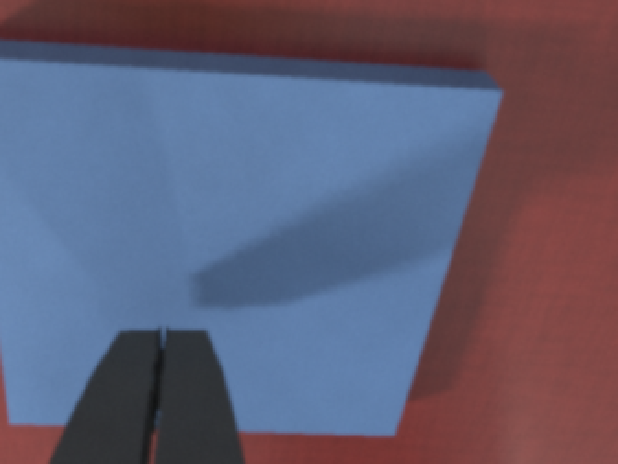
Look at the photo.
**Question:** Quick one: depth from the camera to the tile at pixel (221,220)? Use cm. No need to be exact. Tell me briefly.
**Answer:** Close to 12 cm.

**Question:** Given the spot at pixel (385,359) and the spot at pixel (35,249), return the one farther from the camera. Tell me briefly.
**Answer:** It would be the spot at pixel (385,359).

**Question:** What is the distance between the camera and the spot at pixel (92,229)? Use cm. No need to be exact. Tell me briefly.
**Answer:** Somewhere near 12 cm.

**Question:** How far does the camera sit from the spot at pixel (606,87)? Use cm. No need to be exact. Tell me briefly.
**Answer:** About 13 cm.

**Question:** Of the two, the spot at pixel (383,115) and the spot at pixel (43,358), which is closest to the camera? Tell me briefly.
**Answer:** The spot at pixel (383,115) is closest.

